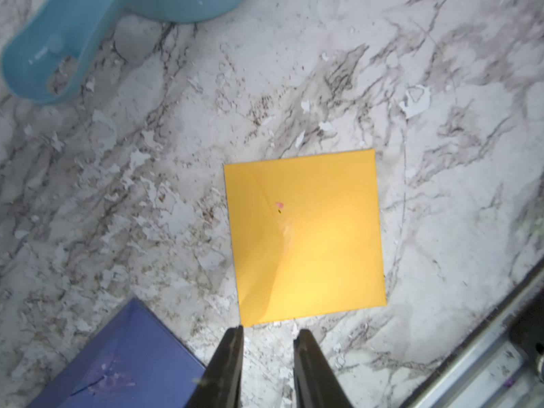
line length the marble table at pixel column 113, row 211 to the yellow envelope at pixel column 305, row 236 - 14 cm
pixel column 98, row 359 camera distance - 16 cm
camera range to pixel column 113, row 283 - 16 cm
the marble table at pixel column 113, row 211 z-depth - 16 cm
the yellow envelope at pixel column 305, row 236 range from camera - 17 cm
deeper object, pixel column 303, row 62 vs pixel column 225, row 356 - Pixel column 303, row 62
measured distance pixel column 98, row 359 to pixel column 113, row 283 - 5 cm
